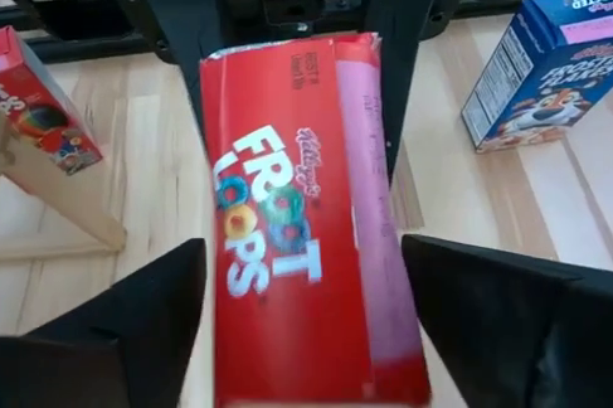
if the hand moves 30 cm straight ahead, does it still fall short of the blue cereal box seen at column 583, row 30
(yes/no)
No.
What lateral offset separates the red cereal box seen at column 269, row 131 from the gripper's fingertips?
0.9 cm left.
Estimate depth: the red cereal box seen at column 269, row 131.
About 8.8 cm.
